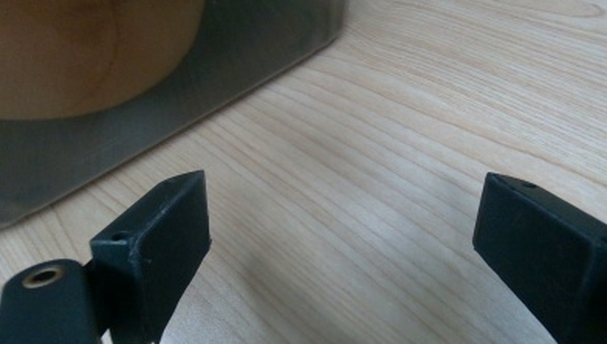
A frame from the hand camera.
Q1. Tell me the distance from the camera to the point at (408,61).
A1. 15.7 cm

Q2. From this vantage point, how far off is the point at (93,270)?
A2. 6.3 cm

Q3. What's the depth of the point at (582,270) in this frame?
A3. 6.2 cm

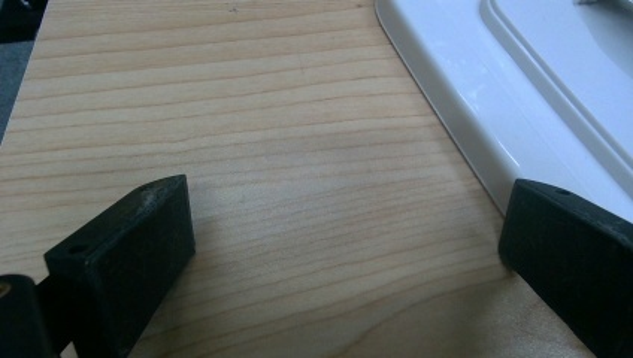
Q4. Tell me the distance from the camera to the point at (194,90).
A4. 12.3 cm

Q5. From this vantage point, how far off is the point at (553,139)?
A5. 10.5 cm

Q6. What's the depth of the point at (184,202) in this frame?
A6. 8.3 cm

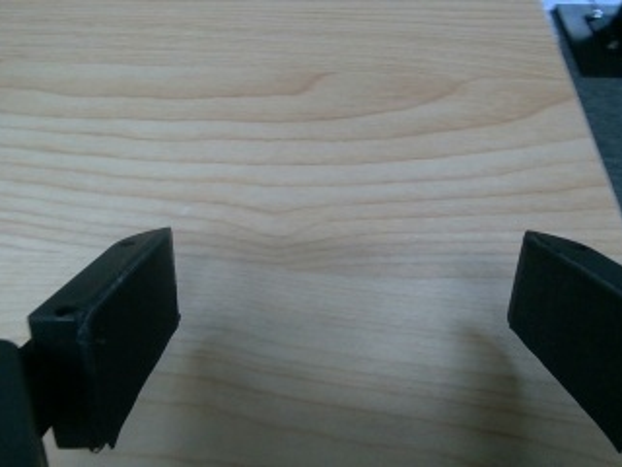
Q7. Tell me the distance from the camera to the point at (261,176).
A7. 13.6 cm

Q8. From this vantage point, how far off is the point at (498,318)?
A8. 11.2 cm

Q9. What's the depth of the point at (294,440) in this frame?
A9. 9.6 cm

